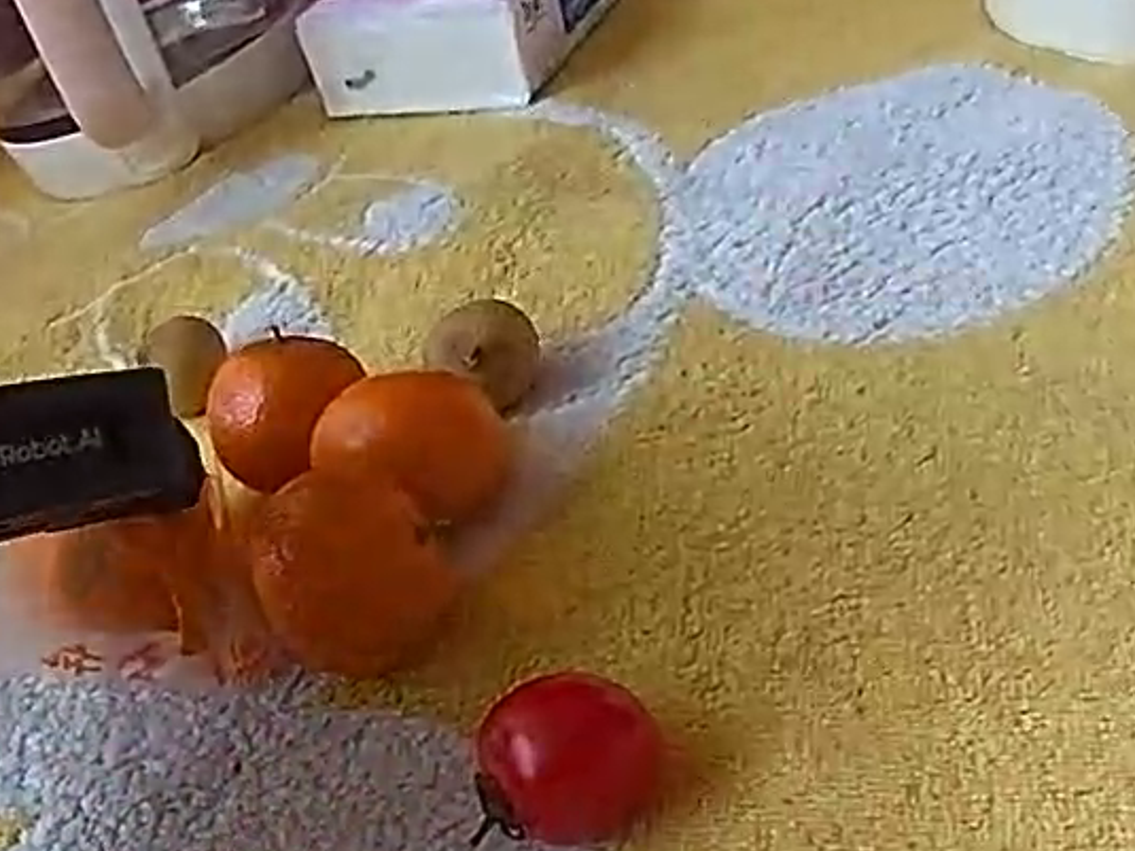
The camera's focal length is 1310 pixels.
Q1. What's the z-distance of the red tomato from the camera (meters)?
A1. approx. 0.201 metres

Q2. Grasp planning: width of the red tomato (meters)?
A2. approx. 0.031 metres

